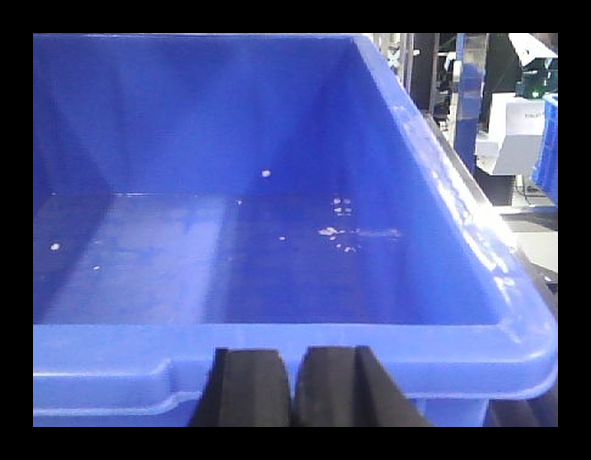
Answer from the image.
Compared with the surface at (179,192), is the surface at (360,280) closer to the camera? Yes.
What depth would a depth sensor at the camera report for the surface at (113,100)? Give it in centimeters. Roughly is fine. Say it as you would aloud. Sixty centimetres.
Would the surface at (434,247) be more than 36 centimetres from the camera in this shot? No.
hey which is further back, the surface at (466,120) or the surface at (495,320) The surface at (466,120).
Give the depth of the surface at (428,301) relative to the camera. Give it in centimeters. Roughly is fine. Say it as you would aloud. Twenty-nine centimetres.
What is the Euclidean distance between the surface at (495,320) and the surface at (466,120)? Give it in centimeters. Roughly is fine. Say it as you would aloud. Eighty-three centimetres.
